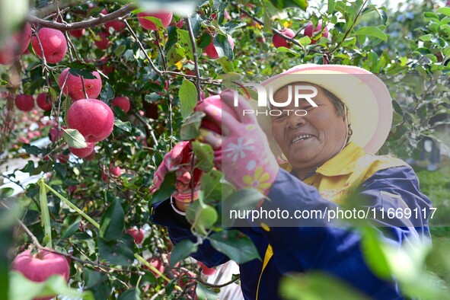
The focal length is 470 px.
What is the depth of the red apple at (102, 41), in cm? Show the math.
Edges: (102, 31), (102, 49)
True span ≈ 7.2 cm
Apparent span = 49 - 31 = 18 px
Distance = focal length × true span / apparent span = 470 × 7.2 / 18 = 188.0 cm
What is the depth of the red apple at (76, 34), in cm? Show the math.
Edges: (69, 32), (85, 31)
True span ≈ 6.5 cm
Apparent span = √((85 - 69)² + (32 - 31)²) = 16 px
Distance = focal length × true span / apparent span = 470 × 6.5 / 16 = 190.9 cm
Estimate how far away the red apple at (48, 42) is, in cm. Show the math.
Edges: (49, 28), (49, 63)
True span ≈ 8.3 cm
Apparent span = 63 - 28 = 35 px
Distance = focal length × true span / apparent span = 470 × 8.3 / 35 = 111.5 cm
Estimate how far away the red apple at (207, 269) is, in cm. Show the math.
Edges: (198, 263), (216, 269)
True span ≈ 7.5 cm
Apparent span = √((216 - 198)² + (269 - 263)²) = 19 px
Distance = focal length × true span / apparent span = 470 × 7.5 / 19 = 185.5 cm
